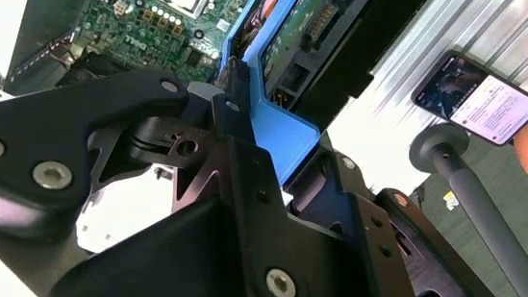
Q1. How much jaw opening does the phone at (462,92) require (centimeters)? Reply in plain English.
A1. The breadth of the phone at (462,92) is about 7.7 centimeters.

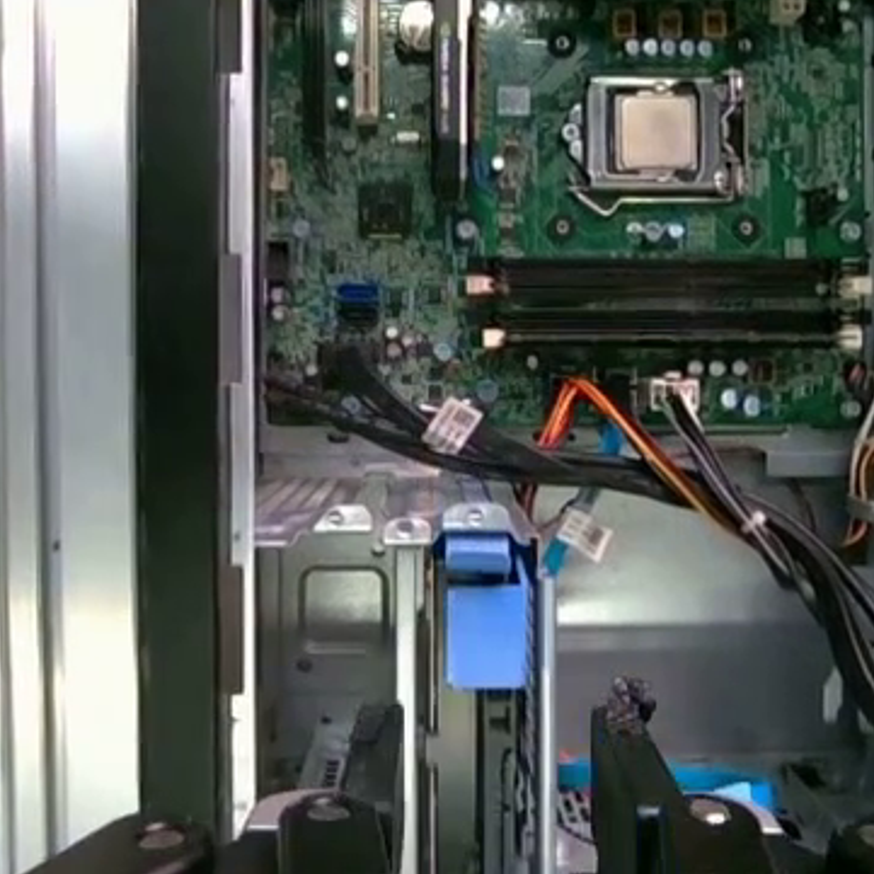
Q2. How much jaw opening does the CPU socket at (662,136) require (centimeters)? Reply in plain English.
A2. The breadth of the CPU socket at (662,136) is about 6.6 centimeters.

